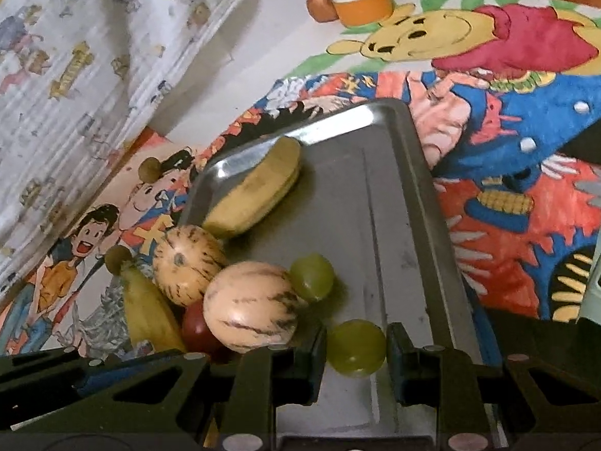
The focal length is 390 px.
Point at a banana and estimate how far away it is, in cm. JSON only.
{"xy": [257, 188], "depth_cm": 26.9}
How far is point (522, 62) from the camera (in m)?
0.297
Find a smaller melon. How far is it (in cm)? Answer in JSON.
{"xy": [188, 266], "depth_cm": 21.9}
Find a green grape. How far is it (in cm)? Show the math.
Pixel: (355, 347)
Edge pixels: (356, 319), (356, 377)
Size in pixels = 377 - 319 = 58 px
Actual size: about 2.1 cm
Depth = focal length * actual size / size in pixels = 390 * 2.1 / 58 = 14.1 cm
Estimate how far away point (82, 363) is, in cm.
15.3
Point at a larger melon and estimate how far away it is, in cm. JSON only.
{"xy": [251, 307], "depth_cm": 17.8}
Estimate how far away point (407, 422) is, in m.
0.160
